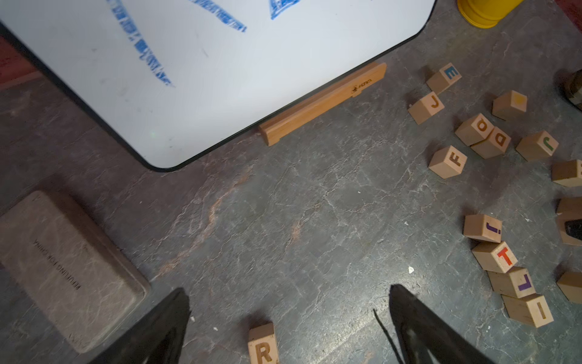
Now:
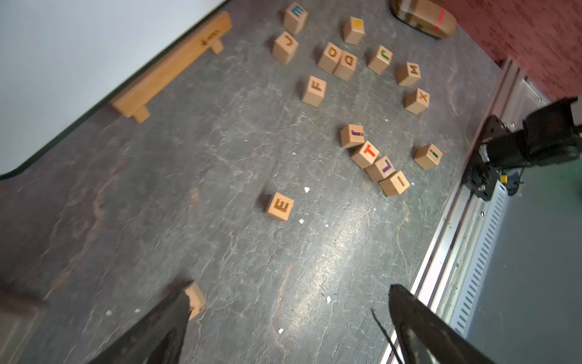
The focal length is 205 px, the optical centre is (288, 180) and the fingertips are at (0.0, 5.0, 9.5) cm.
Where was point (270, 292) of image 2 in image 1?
out of view
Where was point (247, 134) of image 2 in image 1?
[361, 186]
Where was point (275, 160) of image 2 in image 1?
[384, 224]
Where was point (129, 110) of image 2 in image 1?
[272, 137]
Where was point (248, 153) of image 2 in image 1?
[358, 206]
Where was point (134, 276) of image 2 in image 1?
[222, 292]
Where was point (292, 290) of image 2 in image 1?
out of view
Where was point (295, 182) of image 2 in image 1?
[399, 256]
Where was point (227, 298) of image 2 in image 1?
[298, 358]
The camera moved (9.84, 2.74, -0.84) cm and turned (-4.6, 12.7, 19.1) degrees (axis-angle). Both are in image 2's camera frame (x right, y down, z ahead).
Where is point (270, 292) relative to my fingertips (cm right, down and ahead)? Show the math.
Match in image 1: out of view, so can't triangulate
Depth by eye ≈ 28.8 cm
Right of the camera ≈ -2.6 cm
Down from the camera ≈ 14.8 cm
From the fingertips = (right, down, depth) - fingertips = (-2.6, 14.8, 28.8) - (0.0, 5.0, 9.5) = (-2.6, 9.8, 19.3) cm
Is that point where the fingertips would close? no
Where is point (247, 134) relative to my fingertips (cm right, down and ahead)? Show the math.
Match in image 1: (361, 186)
Lens distortion: small
Without the rotation = (361, 186) rotated by (4.6, -12.7, -19.1) degrees = (309, 154)
Shift in x = 309 - 247 = 62 px
Pixels from centre = 309 - 288 = 21 px
Depth = (focal length * move right - pixels from centre * move ahead) / shift = (205 * 9.84 - 21 * (-0.84)) / 62 = (2017.2 - (-17.64)) / 62 = 2034.84 / 62 = 32.8 cm
Right of the camera ≈ -6.6 cm
Down from the camera ≈ -6.9 cm
From the fingertips = (right, down, depth) - fingertips = (-6.6, -6.9, 32.8) - (0.0, 5.0, 9.5) = (-6.6, -11.9, 23.3) cm
Is that point where the fingertips would close? no
